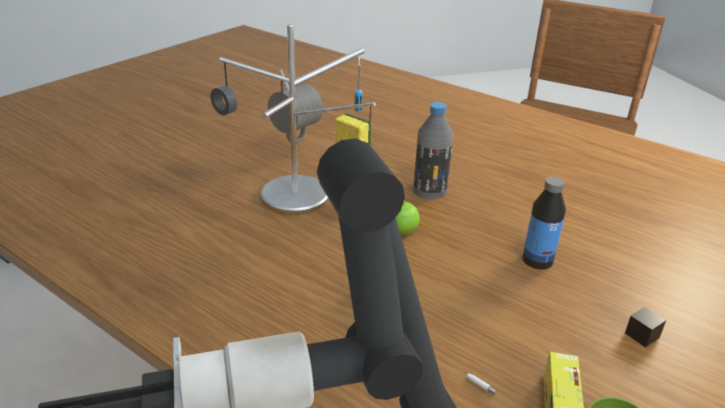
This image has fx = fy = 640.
How far off is the block located at [645, 326] from whoever took this picture?
Options: 92.7cm | 64.2cm | 133.9cm
Answer: 92.7cm
Estimate the distance between the camera and the surface at [545, 216].
Options: 103.6cm | 40.0cm | 166.6cm | 64.4cm
Answer: 103.6cm
What's the extra depth of the mug located at [303, 104] beyond the bottle located at [545, 226]?
Options: 83.3cm | 35.4cm | 54.3cm | 23.0cm
Answer: 23.0cm
Quick check: how far is the surface at [418, 168] from the block located at [645, 326]?
Options: 51.0cm | 102.5cm
Answer: 51.0cm
Is the surface at [418, 146] at less than 200cm from the camera?
Options: No | Yes
Answer: Yes
From where this photo was taken, how far away is the surface at [582, 76]?
Options: 239.7cm | 376.7cm
Answer: 239.7cm
